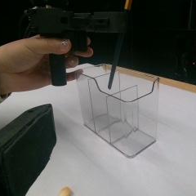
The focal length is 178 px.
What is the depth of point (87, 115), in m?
0.298
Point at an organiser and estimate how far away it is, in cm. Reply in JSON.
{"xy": [122, 110], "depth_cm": 21.7}
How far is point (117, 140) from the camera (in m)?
0.249
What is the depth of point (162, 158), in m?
0.243
